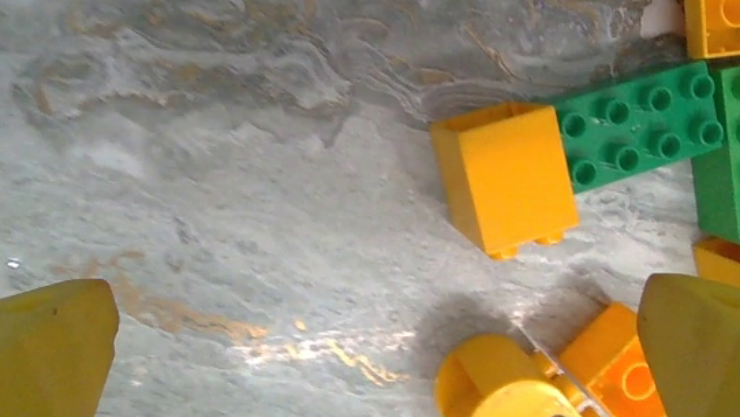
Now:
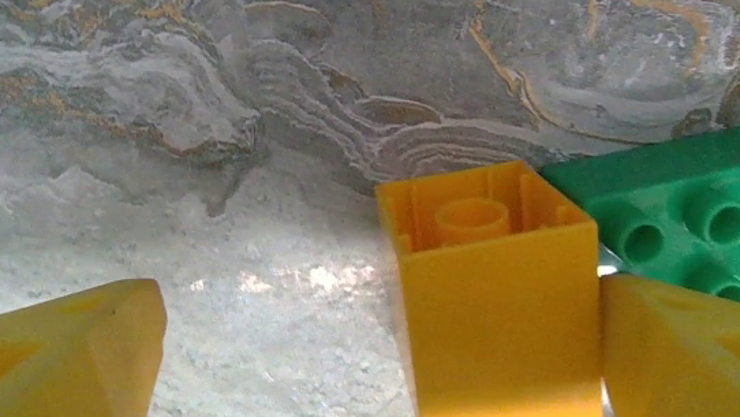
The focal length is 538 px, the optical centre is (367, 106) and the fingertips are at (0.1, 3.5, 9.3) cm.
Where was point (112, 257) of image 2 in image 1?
[268, 178]
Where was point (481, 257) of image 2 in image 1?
[498, 129]
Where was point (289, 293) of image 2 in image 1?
[375, 196]
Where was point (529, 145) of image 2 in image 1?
[507, 92]
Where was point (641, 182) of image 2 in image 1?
[571, 98]
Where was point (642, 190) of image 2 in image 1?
[571, 100]
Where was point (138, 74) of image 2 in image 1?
[283, 64]
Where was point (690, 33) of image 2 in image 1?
[588, 20]
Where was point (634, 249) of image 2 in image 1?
[572, 131]
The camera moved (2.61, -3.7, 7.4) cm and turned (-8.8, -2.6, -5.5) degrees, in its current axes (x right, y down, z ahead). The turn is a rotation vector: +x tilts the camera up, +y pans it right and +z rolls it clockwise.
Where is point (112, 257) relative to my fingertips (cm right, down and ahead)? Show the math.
Match in image 1: (268, 178)
Lens distortion: small
Without the rotation = (268, 178) rotated by (8.8, 2.6, 5.5) degrees = (291, 86)
Parallax in x = 291 − 112 = 179 px
Pixels from centre = 291 − 367 = -76 px
Depth = (focal length × move right − pixels from centre × move ahead) / parallax = (538 × 2.61 − (-76) × 7.4) / 179 = (1404.18 − (-562.4)) / 179 = 1966.58 / 179 = 11.0 cm
Right of the camera = (x − centre x) × depth / focal length = (112 − 367) × 11.0 / 538 = -5.2 cm
Down from the camera = (y − centre y) × depth / focal length = (257 − 106) × 11.0 / 538 = 3.1 cm
From the fingertips = (right, down, depth) − fingertips = (-5.2, 3.1, 11.0) − (0.1, 3.5, 9.3) = (-5.3, -0.4, 1.7) cm
Between the fingers? no
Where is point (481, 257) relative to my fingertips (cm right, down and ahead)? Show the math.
Match in image 1: (498, 129)
Lens distortion: small
Without the rotation = (498, 129) rotated by (8.8, 2.6, 5.5) degrees = (526, 60)
Parallax in y = 60 − 257 = -197 px
Pixels from centre = 60 − 106 = -46 px
Depth = (focal length × move down − pixels from centre × move ahead) / parallax = (538 × (-3.7) − (-46) × 7.4) / (-197) = (-1990.6 − (-340.4)) / (-197) = -1650.2 / (-197) = 8.4 cm
Right of the camera = (x − centre x) × depth / focal length = (481 − 367) × 8.4 / 538 = 1.8 cm
Down from the camera = (y − centre y) × depth / focal length = (257 − 106) × 8.4 / 538 = 2.4 cm
From the fingertips = (right, down, depth) − fingertips = (1.8, 2.4, 8.4) − (0.1, 3.5, 9.3) = (1.7, -1.1, -0.9) cm
Between the fingers? maybe
